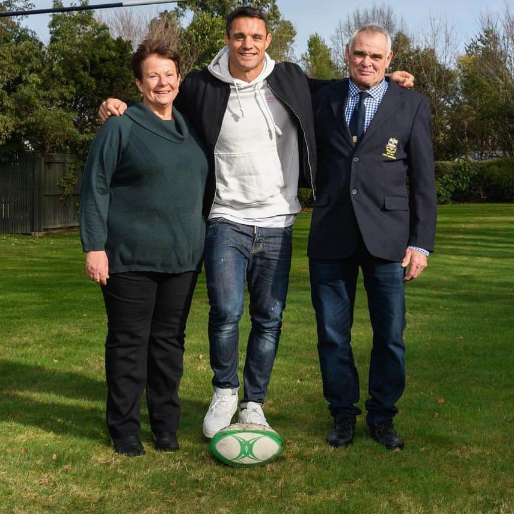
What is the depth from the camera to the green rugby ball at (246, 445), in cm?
376.8
